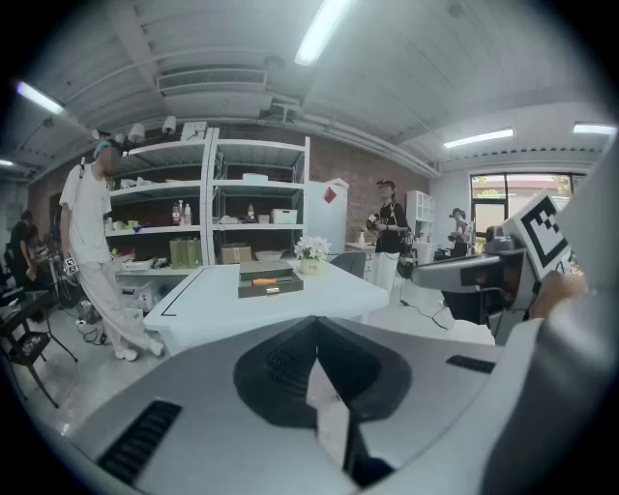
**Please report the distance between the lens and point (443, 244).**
Measured from the camera, point (443, 244) is 307 cm away.

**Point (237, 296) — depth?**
The distance from the camera to point (237, 296) is 47 cm.

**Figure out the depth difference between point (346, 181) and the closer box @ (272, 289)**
Behind the box @ (272, 289), at a greater camera distance, sits point (346, 181), by 186 cm.

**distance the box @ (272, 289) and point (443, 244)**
Between the box @ (272, 289) and point (443, 244), the distance is 444 cm.

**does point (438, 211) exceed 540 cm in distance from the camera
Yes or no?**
No.

